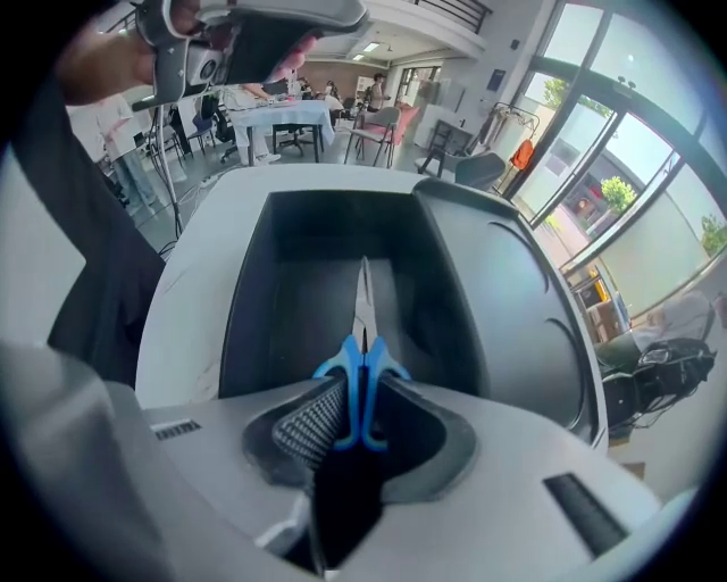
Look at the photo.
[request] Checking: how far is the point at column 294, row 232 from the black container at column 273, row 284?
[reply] 55 mm
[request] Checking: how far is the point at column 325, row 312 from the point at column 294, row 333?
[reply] 32 mm
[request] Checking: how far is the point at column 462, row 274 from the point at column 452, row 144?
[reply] 3784 mm
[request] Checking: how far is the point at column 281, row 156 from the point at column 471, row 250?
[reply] 2658 mm
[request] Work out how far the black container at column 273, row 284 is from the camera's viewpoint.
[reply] 143 mm
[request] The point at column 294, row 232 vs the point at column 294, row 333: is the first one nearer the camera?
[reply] no
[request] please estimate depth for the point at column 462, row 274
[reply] 101 mm
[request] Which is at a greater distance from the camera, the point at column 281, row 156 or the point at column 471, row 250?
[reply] the point at column 281, row 156
